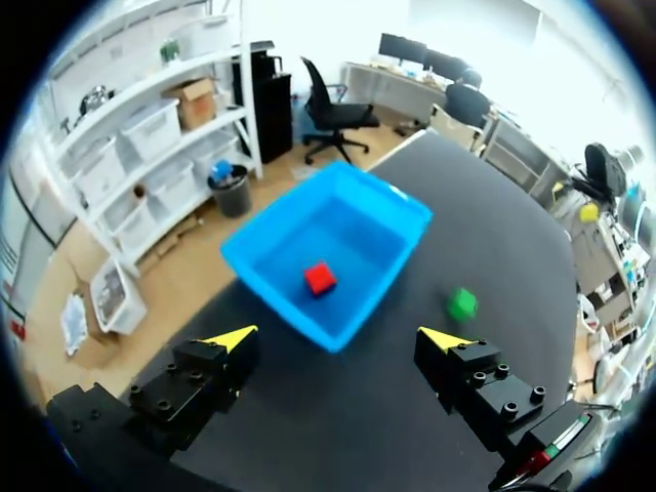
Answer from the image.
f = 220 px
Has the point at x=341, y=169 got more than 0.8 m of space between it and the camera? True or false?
false
